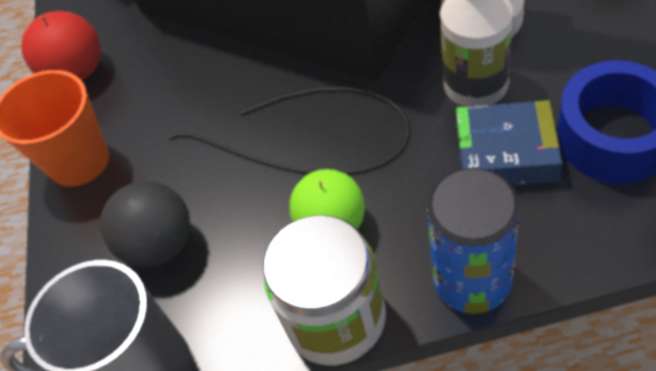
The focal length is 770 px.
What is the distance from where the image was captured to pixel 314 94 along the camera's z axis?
787 millimetres

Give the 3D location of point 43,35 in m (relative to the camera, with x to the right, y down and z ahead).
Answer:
(-0.282, -0.150, 0.790)

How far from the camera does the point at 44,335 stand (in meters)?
0.580

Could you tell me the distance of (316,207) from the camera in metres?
0.644

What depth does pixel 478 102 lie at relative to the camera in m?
0.740

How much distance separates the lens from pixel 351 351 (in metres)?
0.605

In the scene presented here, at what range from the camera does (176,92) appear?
0.816 metres

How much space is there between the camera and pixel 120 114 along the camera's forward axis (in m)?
0.810

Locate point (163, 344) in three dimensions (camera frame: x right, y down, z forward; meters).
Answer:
(-0.120, 0.117, 0.584)

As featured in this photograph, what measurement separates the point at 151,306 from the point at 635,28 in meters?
0.548

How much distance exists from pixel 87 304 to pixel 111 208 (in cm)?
8.4

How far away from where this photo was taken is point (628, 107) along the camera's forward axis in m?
0.717

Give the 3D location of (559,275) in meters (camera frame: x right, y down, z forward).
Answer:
(0.194, 0.076, 0.637)

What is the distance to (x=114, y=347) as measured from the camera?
66.0 cm
